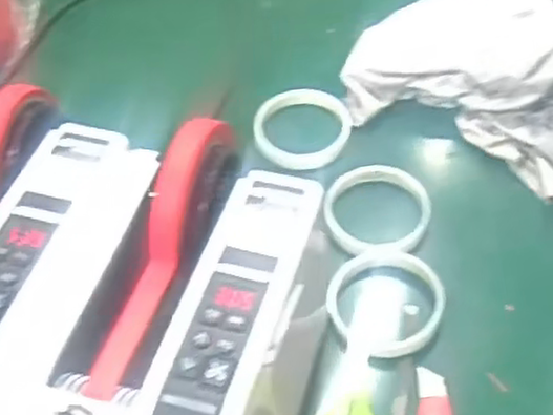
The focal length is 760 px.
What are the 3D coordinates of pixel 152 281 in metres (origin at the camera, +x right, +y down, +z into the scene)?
(-0.072, 0.043, 0.448)

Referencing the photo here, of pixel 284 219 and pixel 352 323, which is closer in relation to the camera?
pixel 284 219

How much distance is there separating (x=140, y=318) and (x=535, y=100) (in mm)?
386

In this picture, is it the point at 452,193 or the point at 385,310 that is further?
the point at 452,193

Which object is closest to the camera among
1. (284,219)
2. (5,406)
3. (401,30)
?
(5,406)

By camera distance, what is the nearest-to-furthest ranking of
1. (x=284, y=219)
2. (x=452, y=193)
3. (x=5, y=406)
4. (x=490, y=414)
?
(x=5, y=406) → (x=284, y=219) → (x=490, y=414) → (x=452, y=193)

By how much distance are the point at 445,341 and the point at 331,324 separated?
0.085 metres

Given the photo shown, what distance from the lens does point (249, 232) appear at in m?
0.451

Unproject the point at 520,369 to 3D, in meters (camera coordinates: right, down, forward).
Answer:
(0.175, 0.116, 0.541)

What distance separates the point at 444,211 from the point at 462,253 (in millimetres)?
41

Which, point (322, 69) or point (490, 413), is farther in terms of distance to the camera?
point (322, 69)

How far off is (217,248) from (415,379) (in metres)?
0.187

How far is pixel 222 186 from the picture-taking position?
18.67 inches

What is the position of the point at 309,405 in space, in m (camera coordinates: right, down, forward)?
(0.023, 0.136, 0.526)

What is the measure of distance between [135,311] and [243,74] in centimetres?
36.2

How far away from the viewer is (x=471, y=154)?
66.2 centimetres

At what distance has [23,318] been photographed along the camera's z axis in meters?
0.422

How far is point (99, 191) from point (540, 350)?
0.331 m

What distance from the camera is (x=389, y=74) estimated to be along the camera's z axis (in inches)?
27.42

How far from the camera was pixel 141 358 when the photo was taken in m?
0.423

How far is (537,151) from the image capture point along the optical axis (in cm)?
62.8

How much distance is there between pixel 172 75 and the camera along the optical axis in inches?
29.50

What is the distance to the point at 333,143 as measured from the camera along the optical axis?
2.200 feet
